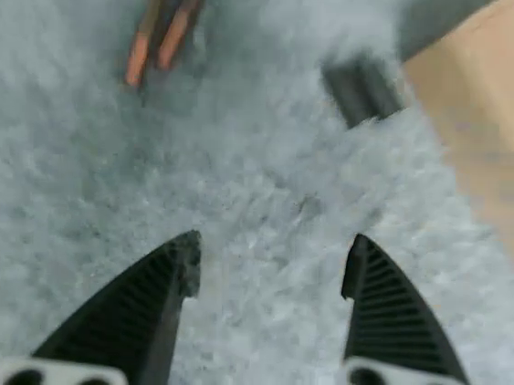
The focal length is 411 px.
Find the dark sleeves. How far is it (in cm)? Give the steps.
Pixel: (360, 88)
Opposite edges: (336, 102), (383, 76)
Apparent span = sqrt((383 - 336)^2 + (102 - 76)^2) = 54 px
Real span ≈ 3.0 cm
Distance from the camera = focal length * real span / apparent span = 411 * 3.0 / 54 = 22.8 cm
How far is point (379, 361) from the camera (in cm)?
8.1
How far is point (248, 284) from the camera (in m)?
0.223
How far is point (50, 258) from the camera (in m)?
0.214
